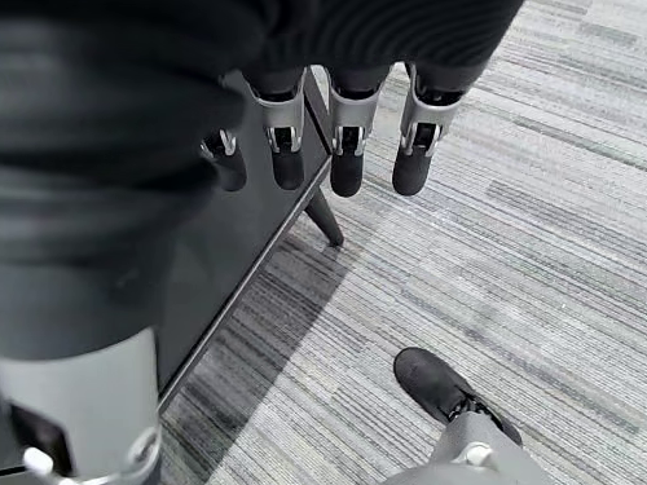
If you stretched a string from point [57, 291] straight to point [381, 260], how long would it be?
roughly 23 inches

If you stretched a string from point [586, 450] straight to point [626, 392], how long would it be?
roughly 3 inches

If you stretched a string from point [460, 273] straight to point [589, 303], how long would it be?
roughly 6 inches

